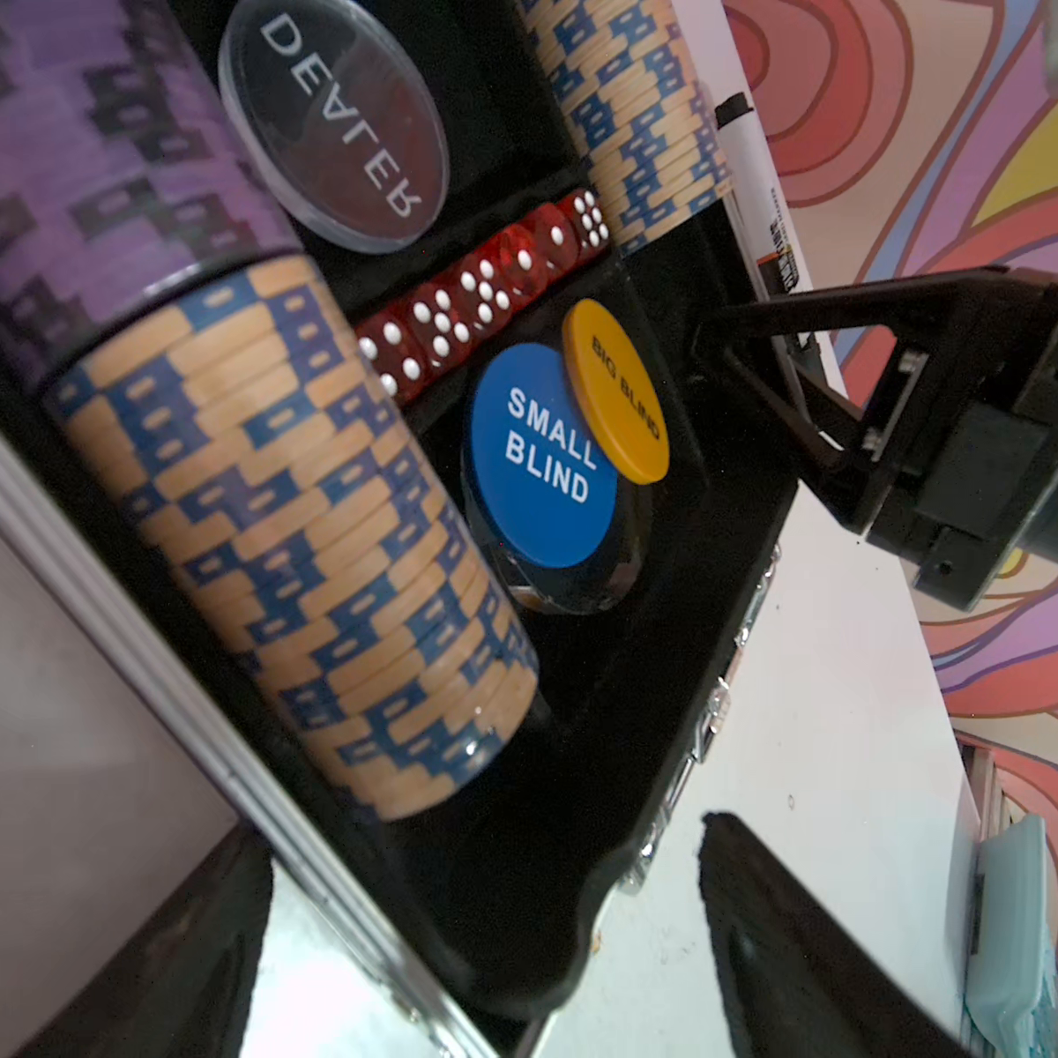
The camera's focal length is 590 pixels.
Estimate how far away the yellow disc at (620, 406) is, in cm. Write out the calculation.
Real size: about 4.7 cm
Edges: (575, 305), (654, 481)
Size in the image = sqrt((654 - 575)^2 + (481 - 305)^2) = 193 px
Depth = focal length * real size / size in the image = 590 * 4.7 / 193 = 14.4 cm
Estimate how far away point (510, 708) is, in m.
0.098
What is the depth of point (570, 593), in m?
0.137
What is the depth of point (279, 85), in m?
0.110
